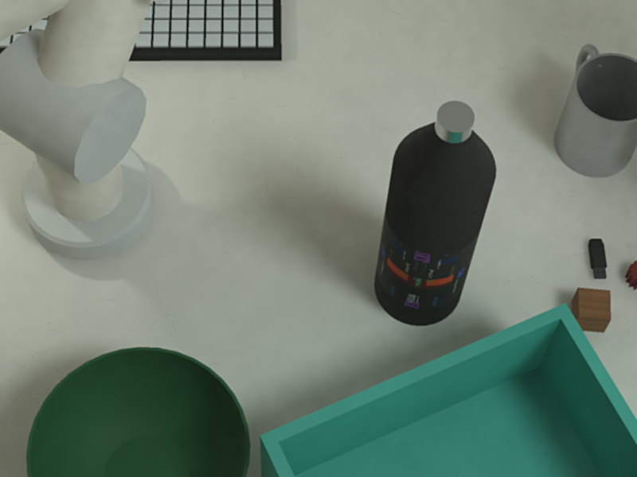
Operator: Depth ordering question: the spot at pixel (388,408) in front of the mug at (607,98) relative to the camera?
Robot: Yep
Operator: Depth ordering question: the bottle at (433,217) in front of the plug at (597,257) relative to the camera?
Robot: Yep
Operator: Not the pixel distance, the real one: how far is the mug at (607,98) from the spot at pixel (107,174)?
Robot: 0.54 metres
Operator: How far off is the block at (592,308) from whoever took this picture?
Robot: 1.26 metres
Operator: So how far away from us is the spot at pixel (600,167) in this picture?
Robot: 1.35 metres
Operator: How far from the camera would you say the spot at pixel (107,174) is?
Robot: 1.23 metres
